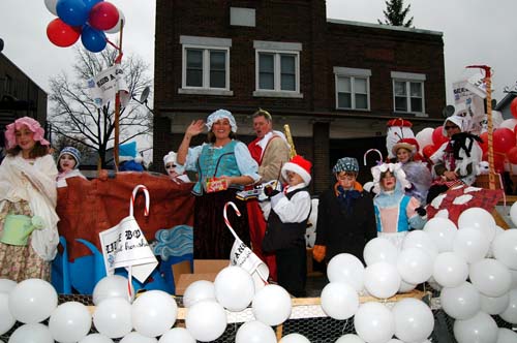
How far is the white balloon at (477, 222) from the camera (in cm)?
351.0
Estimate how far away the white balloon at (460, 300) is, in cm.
330.3
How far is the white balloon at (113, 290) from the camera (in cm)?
300.6
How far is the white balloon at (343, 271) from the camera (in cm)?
317.2
